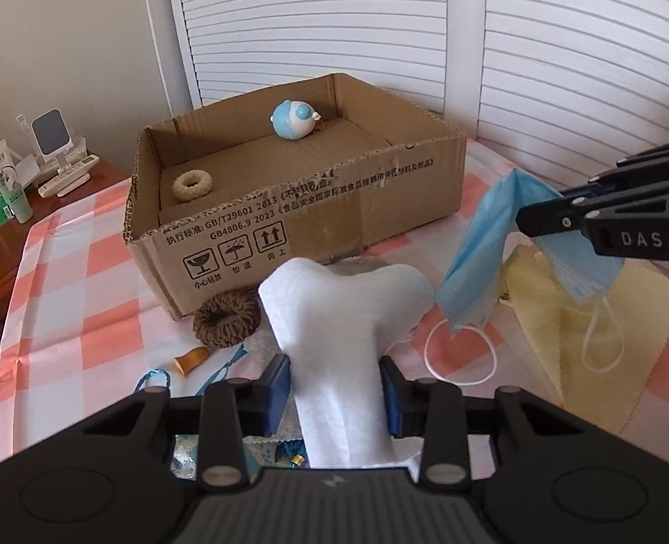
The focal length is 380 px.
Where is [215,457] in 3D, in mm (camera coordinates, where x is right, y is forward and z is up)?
(-23, 65, -36)

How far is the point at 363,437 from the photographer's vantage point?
11.9 cm

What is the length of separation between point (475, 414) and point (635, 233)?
100mm

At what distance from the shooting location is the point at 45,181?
0.625 metres

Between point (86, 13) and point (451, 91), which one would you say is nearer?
point (451, 91)

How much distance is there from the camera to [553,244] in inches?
7.66

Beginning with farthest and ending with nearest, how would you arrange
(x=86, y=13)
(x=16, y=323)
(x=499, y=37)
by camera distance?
1. (x=86, y=13)
2. (x=499, y=37)
3. (x=16, y=323)

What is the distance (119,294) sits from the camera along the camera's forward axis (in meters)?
0.286

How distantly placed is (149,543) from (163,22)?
3.548 feet

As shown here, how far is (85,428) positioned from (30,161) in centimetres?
85.4

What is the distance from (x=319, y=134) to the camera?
43.1 cm

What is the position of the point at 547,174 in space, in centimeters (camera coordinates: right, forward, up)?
(27.8, 42.9, 12.7)

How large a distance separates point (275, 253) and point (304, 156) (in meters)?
0.174

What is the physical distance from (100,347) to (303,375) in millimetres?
202

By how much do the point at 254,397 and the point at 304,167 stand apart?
0.307 m

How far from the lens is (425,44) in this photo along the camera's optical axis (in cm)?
46.6

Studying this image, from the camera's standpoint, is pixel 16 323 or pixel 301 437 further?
pixel 16 323

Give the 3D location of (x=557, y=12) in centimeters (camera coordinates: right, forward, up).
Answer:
(24.8, 29.2, 28.8)

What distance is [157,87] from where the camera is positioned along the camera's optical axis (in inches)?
33.93

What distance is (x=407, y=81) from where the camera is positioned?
52.6cm

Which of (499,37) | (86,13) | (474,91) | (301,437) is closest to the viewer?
(301,437)

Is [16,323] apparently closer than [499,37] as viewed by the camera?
Yes

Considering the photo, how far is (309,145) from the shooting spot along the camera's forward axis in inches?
16.24
